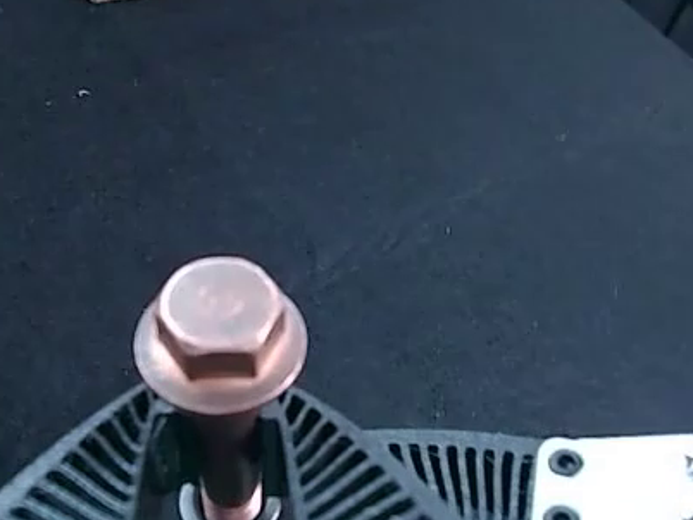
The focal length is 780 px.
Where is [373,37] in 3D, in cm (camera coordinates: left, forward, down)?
(-1.9, 56.5, -16.0)

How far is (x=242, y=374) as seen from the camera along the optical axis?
9.7 cm

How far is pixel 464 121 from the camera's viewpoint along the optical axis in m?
0.528

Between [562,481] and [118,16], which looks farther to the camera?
[118,16]

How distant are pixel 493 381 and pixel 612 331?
0.295ft

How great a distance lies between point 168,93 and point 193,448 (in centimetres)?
36.5

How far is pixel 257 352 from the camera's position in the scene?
0.094 meters

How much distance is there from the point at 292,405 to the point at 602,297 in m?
0.370

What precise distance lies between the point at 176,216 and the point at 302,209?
0.071m

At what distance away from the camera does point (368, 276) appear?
404mm

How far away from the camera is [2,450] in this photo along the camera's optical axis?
282 millimetres

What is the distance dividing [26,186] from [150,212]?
0.060 m

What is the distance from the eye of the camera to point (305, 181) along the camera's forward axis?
1.434 ft

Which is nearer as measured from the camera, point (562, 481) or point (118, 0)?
point (562, 481)

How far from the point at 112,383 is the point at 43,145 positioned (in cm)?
14.7

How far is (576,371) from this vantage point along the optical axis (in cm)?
40.7

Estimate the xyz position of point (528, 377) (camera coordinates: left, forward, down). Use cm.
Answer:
(-9.1, 39.4, 5.9)

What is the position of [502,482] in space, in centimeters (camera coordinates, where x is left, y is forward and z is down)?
(-2.7, 13.5, 3.9)

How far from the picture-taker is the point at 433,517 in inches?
3.55

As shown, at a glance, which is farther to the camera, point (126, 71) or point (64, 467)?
point (126, 71)

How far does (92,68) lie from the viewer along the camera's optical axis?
44.3cm
